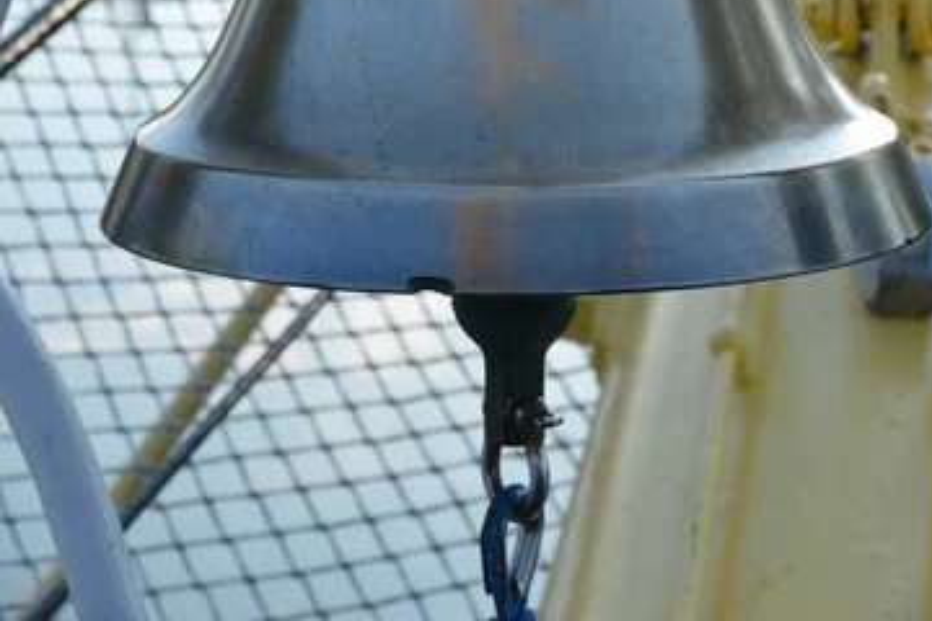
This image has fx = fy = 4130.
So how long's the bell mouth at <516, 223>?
My estimate is 1.3 feet.
